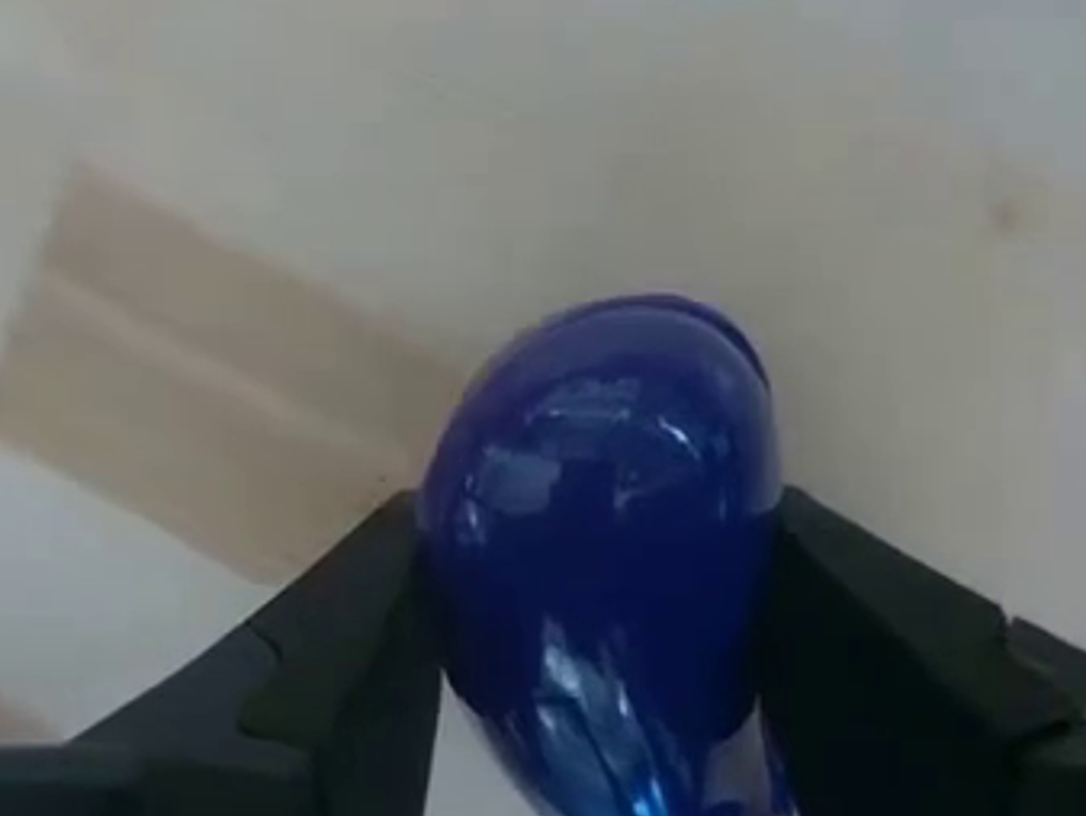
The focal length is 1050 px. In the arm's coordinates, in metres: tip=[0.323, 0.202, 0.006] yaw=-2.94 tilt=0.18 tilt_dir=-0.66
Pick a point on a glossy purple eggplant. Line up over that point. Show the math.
Glossy purple eggplant: pixel (599, 496)
Where the gripper would land: (594, 524)
Offset right in the image ≈ 0.001 m
Offset up in the image ≈ 0.011 m
Image right, in the arm's axes = (cos(yaw), sin(yaw)) = (cos(-2.94), sin(-2.94)) = (-0.980, -0.200)
Image up, in the arm's axes = (-sin(yaw), cos(yaw)) = (0.200, -0.980)
Move = offset right · image right + offset up · image up = 0.001 · (-0.980, -0.200) + 0.011 · (0.200, -0.980) = (0.001, -0.011) m
Goal = tip + move = (0.323, 0.202) + (0.001, -0.011) = (0.324, 0.191) m
Length of the move = √(0.001² + (-0.011)²) = 0.011 m
Lined up to begin with (within 0.02 m)? 0.011 < 0.02, so yes
